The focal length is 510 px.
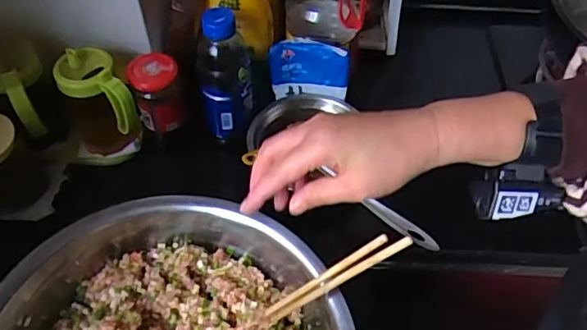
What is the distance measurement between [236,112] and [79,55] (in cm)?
21.0

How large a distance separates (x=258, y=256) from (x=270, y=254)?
14mm

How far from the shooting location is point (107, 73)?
2.051 ft

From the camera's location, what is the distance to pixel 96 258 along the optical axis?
0.583 meters

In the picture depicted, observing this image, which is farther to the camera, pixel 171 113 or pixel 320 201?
pixel 171 113

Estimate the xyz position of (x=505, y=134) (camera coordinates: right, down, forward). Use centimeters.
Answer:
(15.5, -2.2, 37.5)

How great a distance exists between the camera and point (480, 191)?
41.2cm

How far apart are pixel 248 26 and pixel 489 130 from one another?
0.384m

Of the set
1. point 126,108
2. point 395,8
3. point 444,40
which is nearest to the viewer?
point 126,108

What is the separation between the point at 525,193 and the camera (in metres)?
0.399

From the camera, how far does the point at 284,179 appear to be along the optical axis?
14.87 inches

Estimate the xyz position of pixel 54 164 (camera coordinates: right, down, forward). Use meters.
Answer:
(-0.321, -0.001, 0.691)

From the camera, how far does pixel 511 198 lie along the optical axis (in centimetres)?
39.7

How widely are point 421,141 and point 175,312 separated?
33.6cm

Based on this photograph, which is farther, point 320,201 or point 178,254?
point 178,254

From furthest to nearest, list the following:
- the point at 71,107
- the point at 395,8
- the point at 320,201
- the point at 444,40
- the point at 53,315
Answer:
the point at 444,40, the point at 395,8, the point at 71,107, the point at 53,315, the point at 320,201

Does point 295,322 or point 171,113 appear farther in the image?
point 171,113

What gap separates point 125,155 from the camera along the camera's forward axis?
2.333 ft

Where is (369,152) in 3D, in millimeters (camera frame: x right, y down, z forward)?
(53, -9, 362)

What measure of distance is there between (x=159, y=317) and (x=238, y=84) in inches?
11.62

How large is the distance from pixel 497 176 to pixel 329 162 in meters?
0.139

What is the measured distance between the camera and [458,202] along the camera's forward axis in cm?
63.5

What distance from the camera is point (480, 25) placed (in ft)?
3.237
